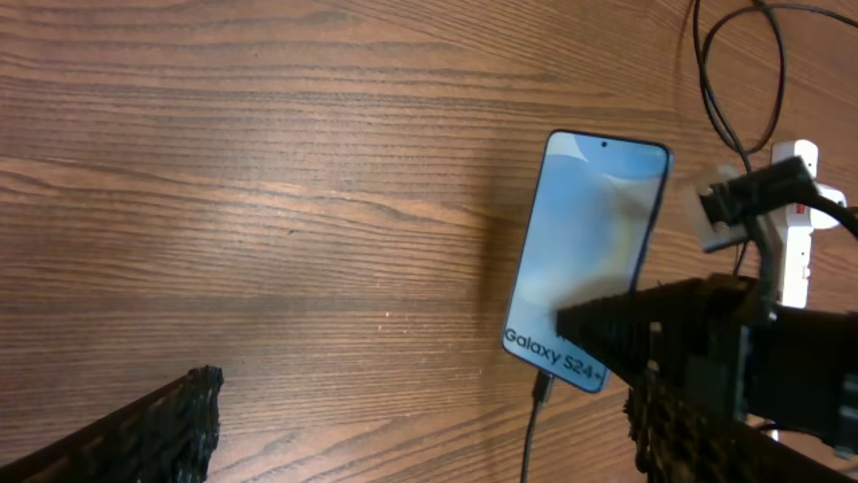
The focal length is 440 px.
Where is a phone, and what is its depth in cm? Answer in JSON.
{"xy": [603, 173], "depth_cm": 26.7}
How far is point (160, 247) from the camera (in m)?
0.25
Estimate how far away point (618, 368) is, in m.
0.25
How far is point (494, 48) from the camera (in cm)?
34.6
